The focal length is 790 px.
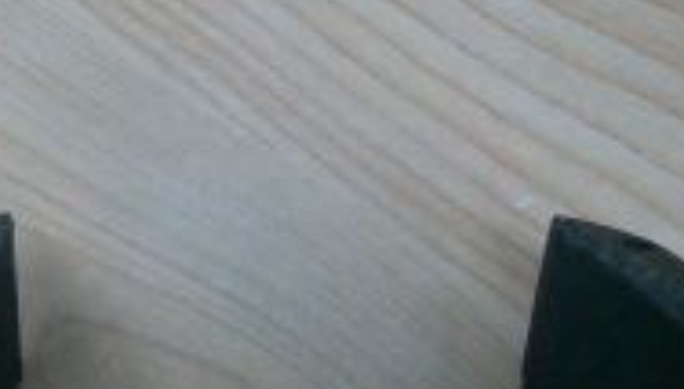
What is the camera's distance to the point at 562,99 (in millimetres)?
138

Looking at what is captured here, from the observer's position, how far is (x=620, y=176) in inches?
5.15

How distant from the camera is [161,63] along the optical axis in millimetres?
130

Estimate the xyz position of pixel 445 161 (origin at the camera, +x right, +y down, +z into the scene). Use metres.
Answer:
(0.015, -0.005, 0.128)

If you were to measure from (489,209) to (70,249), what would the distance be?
0.204 ft

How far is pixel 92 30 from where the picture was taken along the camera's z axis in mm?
132

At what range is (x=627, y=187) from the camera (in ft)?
0.426

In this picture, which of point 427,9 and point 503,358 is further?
point 427,9

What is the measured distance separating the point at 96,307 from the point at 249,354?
2.2cm

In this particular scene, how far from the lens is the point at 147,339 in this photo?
104mm

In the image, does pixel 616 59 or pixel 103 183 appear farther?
pixel 616 59

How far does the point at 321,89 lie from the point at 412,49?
0.018 meters

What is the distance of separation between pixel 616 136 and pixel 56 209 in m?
0.088

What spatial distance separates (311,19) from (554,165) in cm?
4.7

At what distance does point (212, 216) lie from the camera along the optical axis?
0.116 meters

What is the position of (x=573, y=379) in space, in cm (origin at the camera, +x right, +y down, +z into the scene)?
(2.4, 2.0, 8.8)

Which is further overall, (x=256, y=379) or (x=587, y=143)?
(x=587, y=143)

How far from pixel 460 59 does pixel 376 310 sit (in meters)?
0.049

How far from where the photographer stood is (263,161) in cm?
12.3

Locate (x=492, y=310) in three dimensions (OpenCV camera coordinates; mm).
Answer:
(20, 16, 115)

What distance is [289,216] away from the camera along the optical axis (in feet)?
0.387
